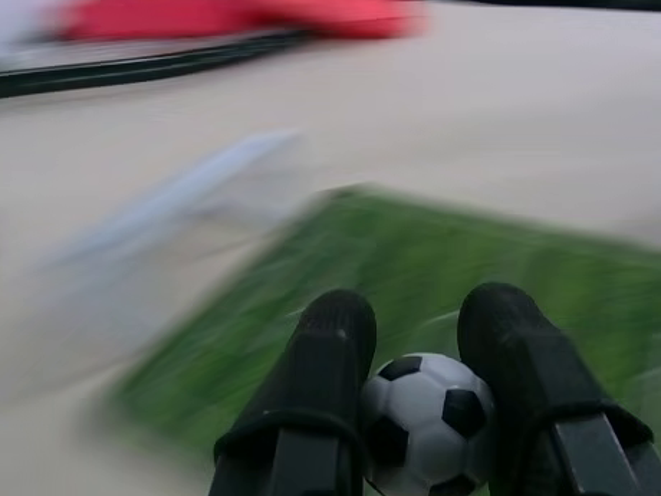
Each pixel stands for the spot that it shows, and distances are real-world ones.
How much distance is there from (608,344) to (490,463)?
17.5cm

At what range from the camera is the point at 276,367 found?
0.249ft

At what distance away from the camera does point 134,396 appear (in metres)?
0.23

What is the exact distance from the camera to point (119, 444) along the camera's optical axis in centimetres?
21.2

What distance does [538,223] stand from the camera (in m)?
0.31

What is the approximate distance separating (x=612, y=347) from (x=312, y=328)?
0.605ft

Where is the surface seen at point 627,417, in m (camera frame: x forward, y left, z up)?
(0.061, -0.034, -0.019)

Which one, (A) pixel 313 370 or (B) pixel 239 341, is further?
(B) pixel 239 341

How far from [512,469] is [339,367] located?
2.5cm

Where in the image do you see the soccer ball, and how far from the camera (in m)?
[427,427], 0.072 m

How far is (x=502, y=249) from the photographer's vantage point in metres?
0.29

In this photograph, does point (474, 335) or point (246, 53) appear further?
point (246, 53)

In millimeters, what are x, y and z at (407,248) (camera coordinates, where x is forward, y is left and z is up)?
(300, -41, 0)

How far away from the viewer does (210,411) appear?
0.720 ft

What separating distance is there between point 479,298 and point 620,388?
0.483 ft

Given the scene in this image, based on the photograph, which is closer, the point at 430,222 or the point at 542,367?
the point at 542,367

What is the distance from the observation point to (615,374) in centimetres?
20.7

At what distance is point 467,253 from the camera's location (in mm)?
288
